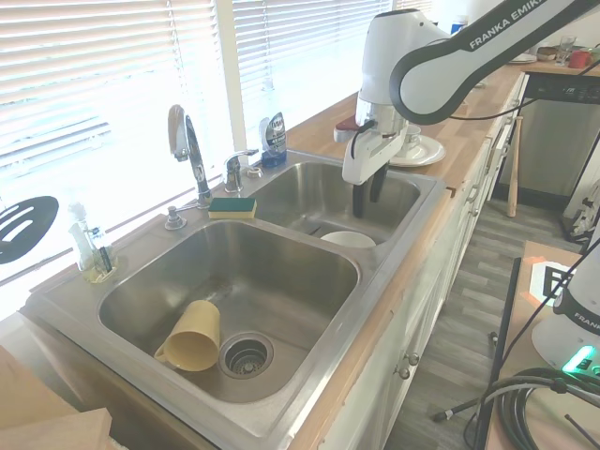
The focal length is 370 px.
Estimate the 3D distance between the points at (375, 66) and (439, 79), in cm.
13.9
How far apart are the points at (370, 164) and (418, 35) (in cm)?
20.6
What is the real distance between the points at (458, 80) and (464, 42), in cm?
4.2
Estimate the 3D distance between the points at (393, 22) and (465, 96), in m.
0.165
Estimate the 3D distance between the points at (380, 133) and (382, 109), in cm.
4.3
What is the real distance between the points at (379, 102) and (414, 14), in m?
0.130
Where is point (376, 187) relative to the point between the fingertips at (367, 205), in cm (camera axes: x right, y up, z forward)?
2.2, 3.8, 1.4
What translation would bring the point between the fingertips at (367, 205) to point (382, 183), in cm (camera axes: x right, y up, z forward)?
3.3, 4.6, 0.0
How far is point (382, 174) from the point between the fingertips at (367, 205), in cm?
7.0
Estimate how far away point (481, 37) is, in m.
0.432
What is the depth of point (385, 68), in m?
0.566
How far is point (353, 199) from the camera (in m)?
0.698
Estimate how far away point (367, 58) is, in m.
0.577
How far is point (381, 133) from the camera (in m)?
0.631
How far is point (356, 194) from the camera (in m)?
0.687
